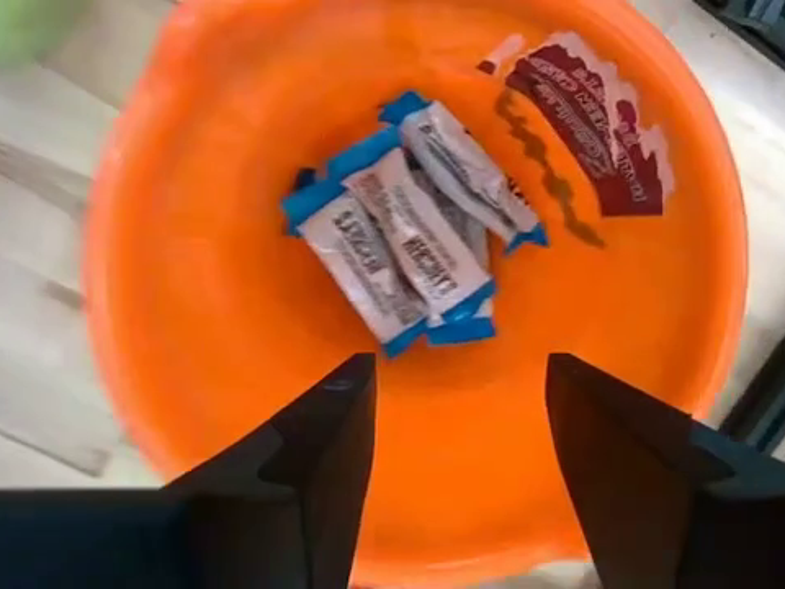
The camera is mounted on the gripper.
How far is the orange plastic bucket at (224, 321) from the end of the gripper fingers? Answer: Around 0.103 metres
